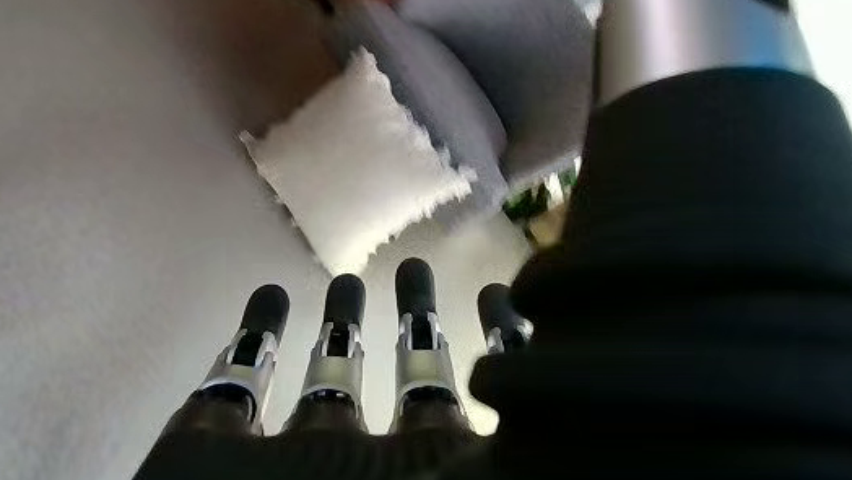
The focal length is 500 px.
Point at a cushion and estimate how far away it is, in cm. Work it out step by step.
Position in the image: (358, 171)
Edges: (311, 99), (404, 226)
Apparent span = sqrt((404 - 311)^2 + (226 - 99)^2) = 157 px
Actual span: about 38.0 cm
Distance = focal length * actual span / apparent span = 500 * 38.0 / 157 = 121.0 cm
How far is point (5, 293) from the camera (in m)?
0.704
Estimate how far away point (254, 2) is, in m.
1.672
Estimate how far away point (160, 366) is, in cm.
81.1
